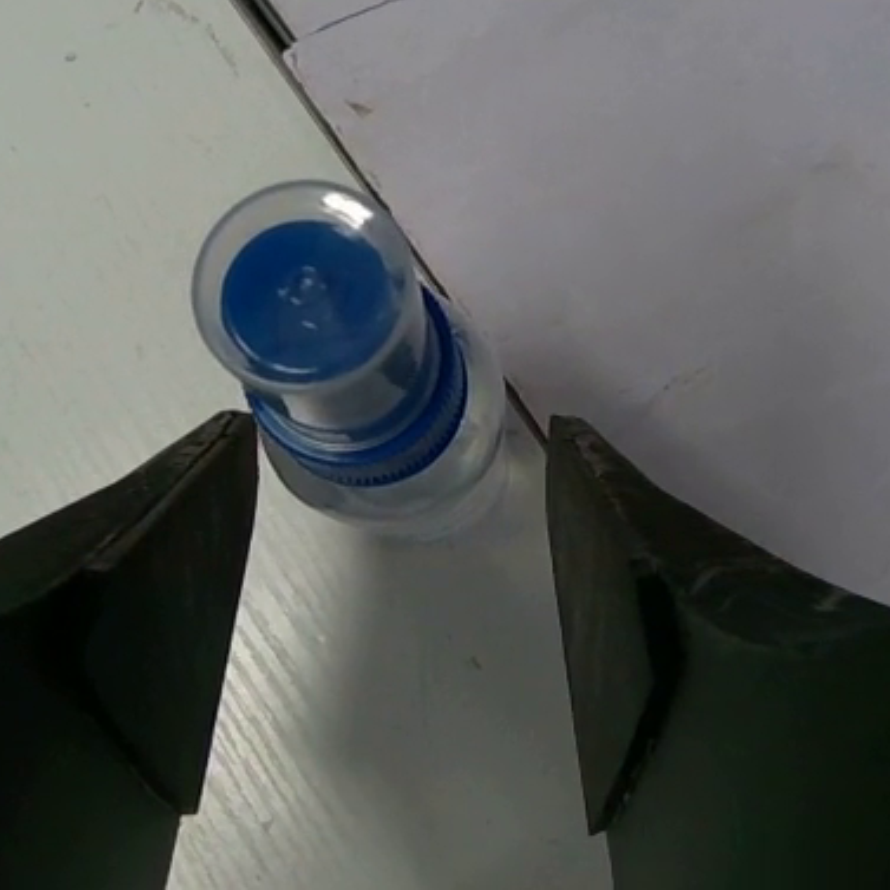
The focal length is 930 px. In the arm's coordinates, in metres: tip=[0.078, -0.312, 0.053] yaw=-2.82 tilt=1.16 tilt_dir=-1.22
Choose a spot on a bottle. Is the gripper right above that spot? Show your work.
Bottle: pixel (371, 383)
Where the gripper would land: (397, 436)
Error right in the image ≈ 0.004 m
Error up in the image ≈ -0.006 m (measured parallel to the ground, though from here the point appears above the landing spot)
Image right, in the arm's axes = (cos(yaw), sin(yaw)) = (cos(-2.82), sin(-2.82)) = (-0.949, -0.316)
Image up, in the arm's axes = (-sin(yaw), cos(yaw)) = (0.316, -0.949)
Move = error right × image right + error up × image up = 0.004 × (-0.949, -0.316) + (-0.006) × (0.316, -0.949) = (-0.006, 0.004) m
New position = tip + move = (0.078, -0.312) + (-0.006, 0.004) = (0.072, -0.308) m
Distance to move = √((-0.006)² + 0.004²) = 0.007 m
Lined up (within 0.02 m)? 0.007 < 0.02, so yes
